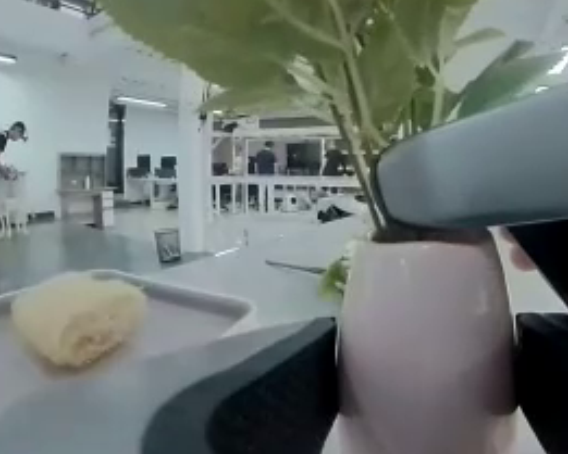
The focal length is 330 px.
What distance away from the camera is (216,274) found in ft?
1.57

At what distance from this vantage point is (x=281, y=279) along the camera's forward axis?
17.35 inches

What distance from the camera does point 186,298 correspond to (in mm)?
336

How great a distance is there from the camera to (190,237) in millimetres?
3328

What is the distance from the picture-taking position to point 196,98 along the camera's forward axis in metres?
3.15
